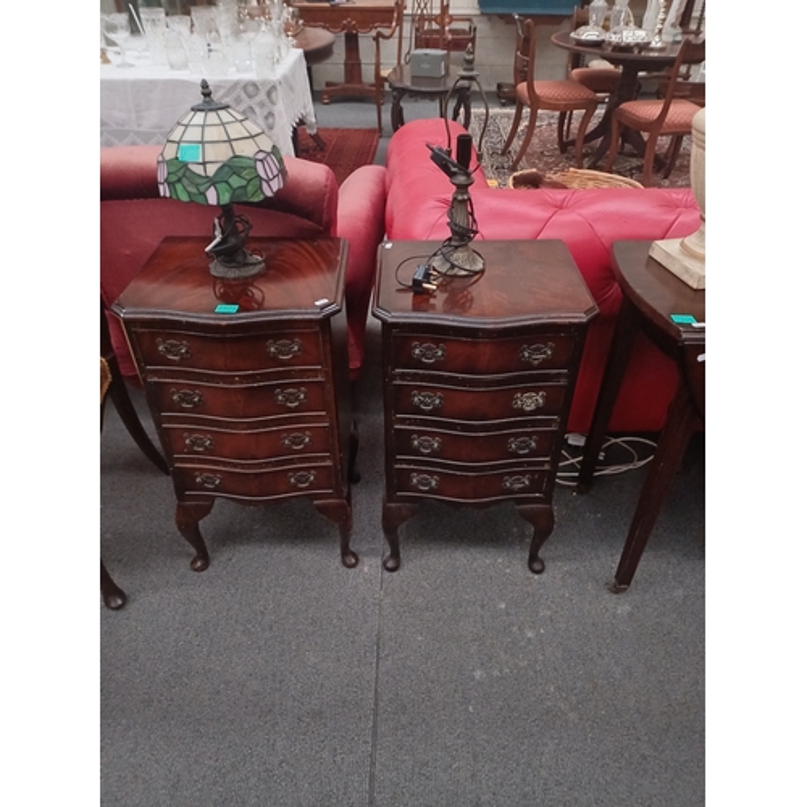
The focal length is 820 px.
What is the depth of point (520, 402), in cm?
204.9
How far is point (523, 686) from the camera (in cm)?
215.3
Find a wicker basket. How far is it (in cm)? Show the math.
Location: (591, 179)
Opposite edges: (547, 176), (643, 186)
Span in the image = sqrt((643 - 547)^2 + (186 - 176)^2) = 97 px
Actual span: about 35.4 cm
Depth = focal length * actual span / span in the image = 820 * 35.4 / 97 = 299.3 cm
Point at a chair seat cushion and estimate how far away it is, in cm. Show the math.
Location: (652, 112)
Opposite edges: (617, 113), (694, 115)
Span in the image = sqrt((694 - 617)^2 + (115 - 113)^2) = 77 px
Actual span: about 40.4 cm
Depth = focal length * actual span / span in the image = 820 * 40.4 / 77 = 430.2 cm
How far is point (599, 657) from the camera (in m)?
2.206
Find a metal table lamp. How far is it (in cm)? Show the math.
Location: (221, 176)
Opposite edges: (202, 79), (242, 278)
Span in the image = sqrt((242 - 202)^2 + (278 - 79)^2) = 203 px
Actual span: about 46.3 cm
Depth = focal length * actual span / span in the image = 820 * 46.3 / 203 = 187.0 cm
